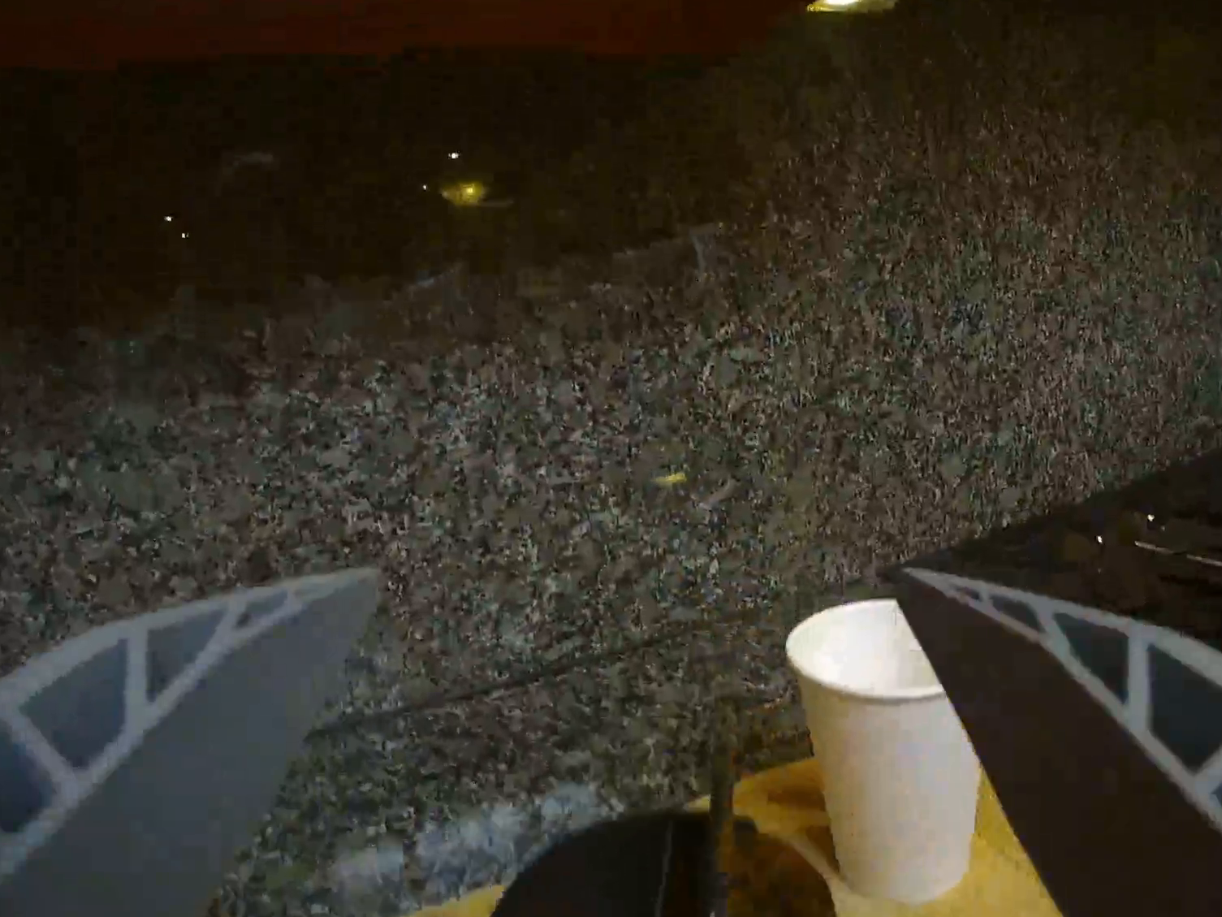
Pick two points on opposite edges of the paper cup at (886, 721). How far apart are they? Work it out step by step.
Physical size: about 12.8 cm
Opposite edges: (857, 603), (929, 897)
Apparent size = sqrt((929 - 857)^2 + (897 - 603)^2) = 303 px
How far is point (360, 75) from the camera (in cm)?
51.2
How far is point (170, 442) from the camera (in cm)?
47.4
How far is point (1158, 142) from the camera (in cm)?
84.4
